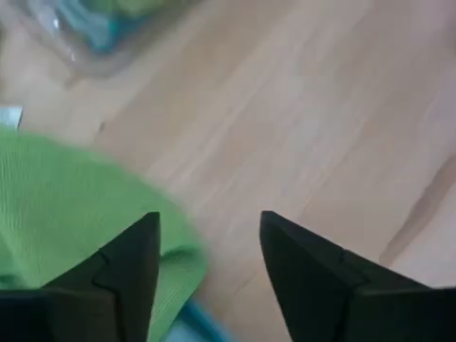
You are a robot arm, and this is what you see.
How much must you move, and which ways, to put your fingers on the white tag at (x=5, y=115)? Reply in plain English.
The TCP reaches the white tag at (x=5, y=115) after a tool-frame translation of 15.0cm to the left, 1.7cm up and 14.2cm forward.
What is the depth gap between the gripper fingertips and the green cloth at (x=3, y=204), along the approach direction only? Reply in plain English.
Ignoring sideways offset, the green cloth at (x=3, y=204) is ahead of the fingertips along the approach axis by 4.0cm.
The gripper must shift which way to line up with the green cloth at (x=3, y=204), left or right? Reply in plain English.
From the hand's current position, the green cloth at (x=3, y=204) is to the left.
